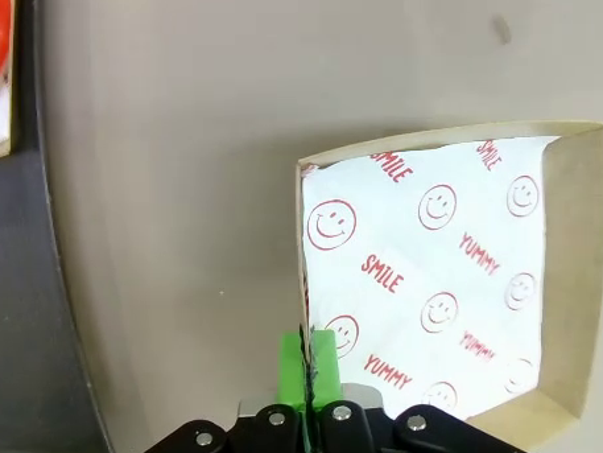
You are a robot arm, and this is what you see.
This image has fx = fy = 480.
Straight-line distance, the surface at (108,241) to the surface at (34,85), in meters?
0.096 meters.
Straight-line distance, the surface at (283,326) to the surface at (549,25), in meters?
0.244 meters.
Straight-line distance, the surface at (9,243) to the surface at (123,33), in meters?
0.135 meters.
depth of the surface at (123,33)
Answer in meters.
0.231 meters.
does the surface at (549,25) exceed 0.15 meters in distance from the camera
Yep.
